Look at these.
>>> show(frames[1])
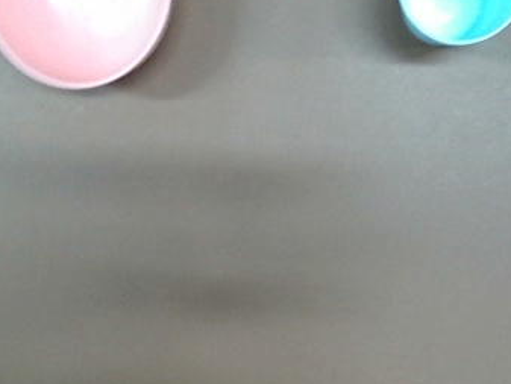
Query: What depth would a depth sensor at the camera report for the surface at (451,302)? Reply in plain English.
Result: Approximately 44.6 centimetres.
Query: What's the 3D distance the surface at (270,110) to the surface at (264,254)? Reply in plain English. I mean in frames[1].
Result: Close to 11.2 centimetres.
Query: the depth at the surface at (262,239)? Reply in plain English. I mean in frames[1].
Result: Depth: 46.4 centimetres.
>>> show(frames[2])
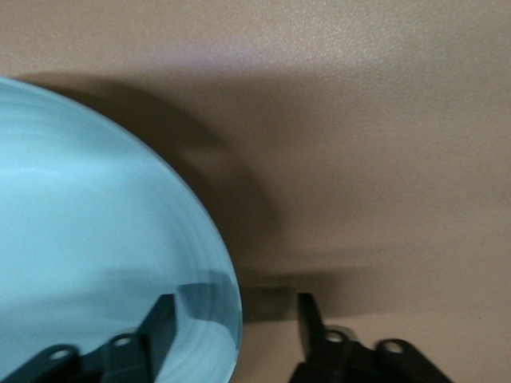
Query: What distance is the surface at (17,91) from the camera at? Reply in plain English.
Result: About 11.7 centimetres.
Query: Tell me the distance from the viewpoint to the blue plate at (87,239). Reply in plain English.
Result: It's about 14.9 centimetres away.
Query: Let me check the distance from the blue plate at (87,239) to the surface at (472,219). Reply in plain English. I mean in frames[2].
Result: It's about 17.9 centimetres.
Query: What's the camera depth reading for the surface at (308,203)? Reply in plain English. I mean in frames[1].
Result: The depth is 45.6 centimetres.
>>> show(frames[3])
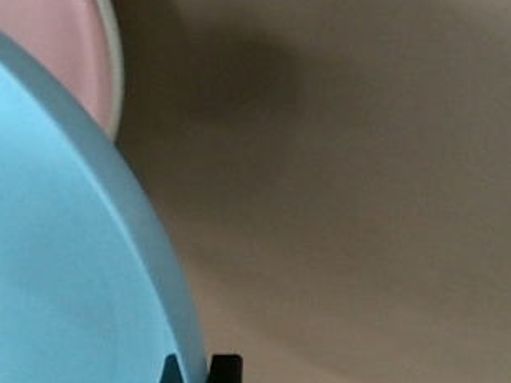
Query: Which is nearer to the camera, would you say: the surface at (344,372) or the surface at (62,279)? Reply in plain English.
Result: I'd say the surface at (62,279).
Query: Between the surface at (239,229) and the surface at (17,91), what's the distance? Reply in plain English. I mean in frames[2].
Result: I get 10.4 centimetres.
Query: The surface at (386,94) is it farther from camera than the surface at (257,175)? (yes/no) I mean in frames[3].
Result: no
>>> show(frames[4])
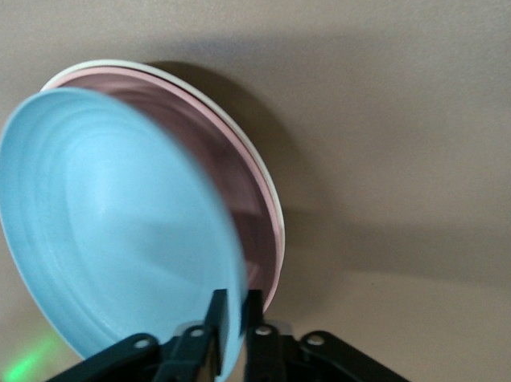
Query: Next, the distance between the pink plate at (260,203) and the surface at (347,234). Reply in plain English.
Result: Around 7.4 centimetres.
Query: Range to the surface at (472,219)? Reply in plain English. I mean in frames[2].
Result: Its depth is about 13.7 centimetres.
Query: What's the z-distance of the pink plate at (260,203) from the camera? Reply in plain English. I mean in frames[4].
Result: Maybe 14.1 centimetres.
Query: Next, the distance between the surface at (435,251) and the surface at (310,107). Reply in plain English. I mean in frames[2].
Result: Looks like 8.9 centimetres.
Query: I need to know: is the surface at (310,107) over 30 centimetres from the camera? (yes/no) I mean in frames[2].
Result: no
